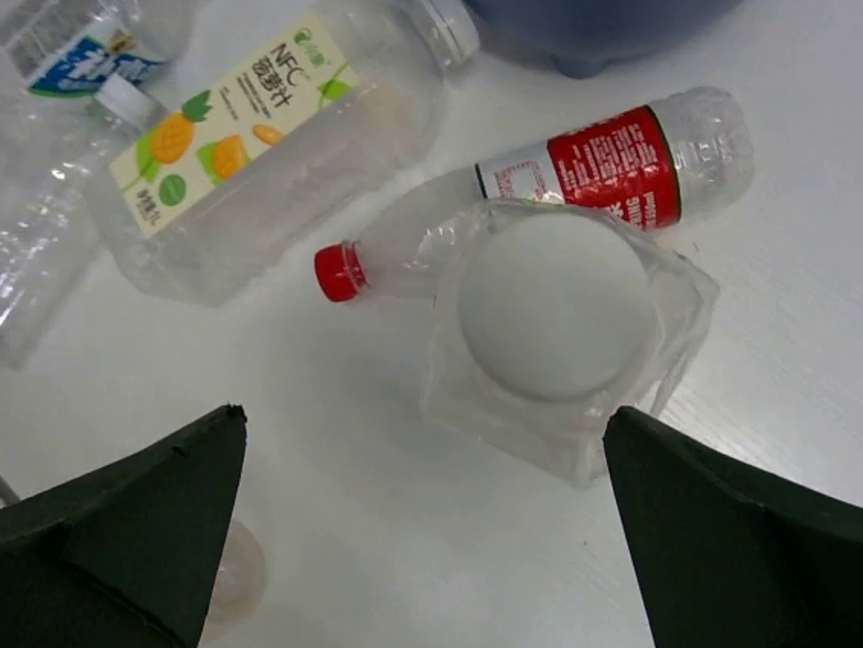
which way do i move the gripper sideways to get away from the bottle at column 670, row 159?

left

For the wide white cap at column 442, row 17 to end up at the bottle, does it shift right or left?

right

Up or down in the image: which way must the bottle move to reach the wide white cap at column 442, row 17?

up

